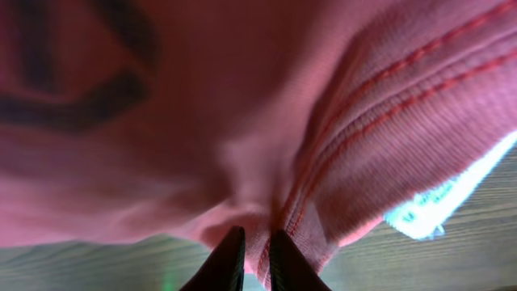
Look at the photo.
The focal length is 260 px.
Please state the horizontal and vertical adjustment that aligns the gripper's axis with the red cloth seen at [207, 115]. No need to be exact.
Answer:
0.02 m to the left; 0.03 m up.
How far past the fingertips, in the pointing direction, is the red cloth? No need to be exact.
Answer:
0.04 m.
